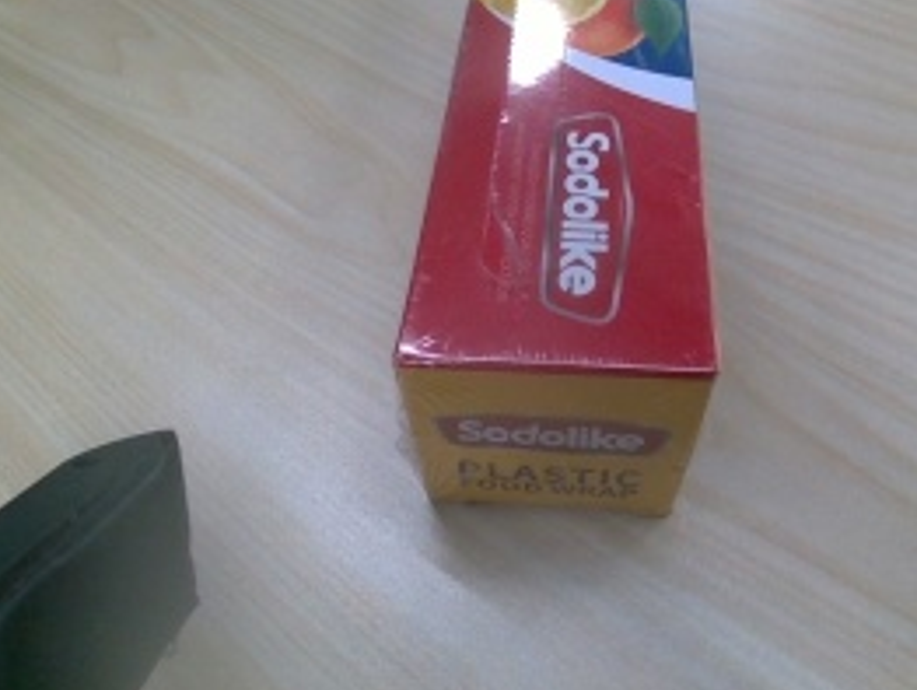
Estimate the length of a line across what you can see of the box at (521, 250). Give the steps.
True span ≈ 5.1 cm
Edges: (418, 250), (705, 250)
Apparent span = 705 − 418 = 287 px
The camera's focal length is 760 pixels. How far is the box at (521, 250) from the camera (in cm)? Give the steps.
Depth = focal length × true span ÷ apparent span = 760 × 5.1 ÷ 287 = 13.5 cm
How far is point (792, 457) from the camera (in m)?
0.17
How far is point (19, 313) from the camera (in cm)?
20.4
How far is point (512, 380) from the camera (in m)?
0.12
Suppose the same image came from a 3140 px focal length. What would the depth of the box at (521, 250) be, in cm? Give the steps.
Depth = focal length × true span ÷ apparent span = 3140 × 5.1 ÷ 287 = 55.8 cm
